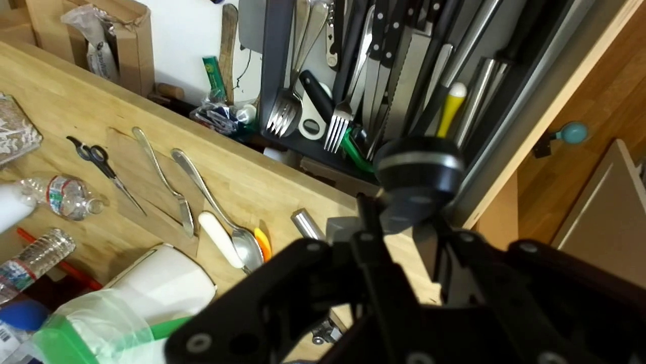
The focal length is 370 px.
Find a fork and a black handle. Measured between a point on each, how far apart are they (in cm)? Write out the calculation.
Fork: pixel (344, 114), depth ≈ 55.3 cm
Black handle: pixel (317, 94), depth ≈ 56.5 cm
Difference in the image plane ≈ 5.3 cm
Depth difference = 56.5 − 55.3 = 1.2 cm
Total distance = √(difference in the image plane² + depth difference²) = √(5.3² + 1.2²) = 5.4 cm
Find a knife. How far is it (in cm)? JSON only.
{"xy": [438, 94], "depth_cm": 48.5}
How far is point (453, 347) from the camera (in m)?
0.083
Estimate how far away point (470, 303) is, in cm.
10.2
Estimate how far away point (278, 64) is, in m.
0.571
